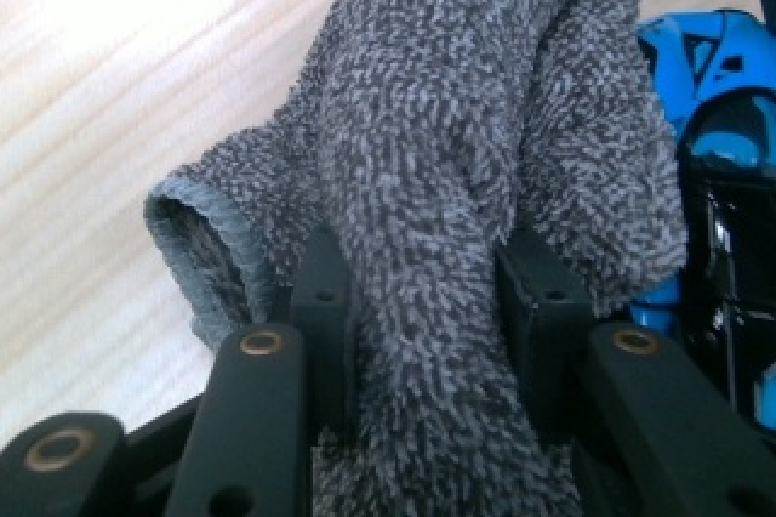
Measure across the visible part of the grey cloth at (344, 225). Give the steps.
Physical span ≈ 9.5 cm
Endpoints: (149, 225), (685, 225)
Span in the image = 685 - 149 = 536 px
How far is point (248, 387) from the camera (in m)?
0.061
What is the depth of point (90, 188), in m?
0.131
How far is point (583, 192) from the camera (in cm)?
8.7
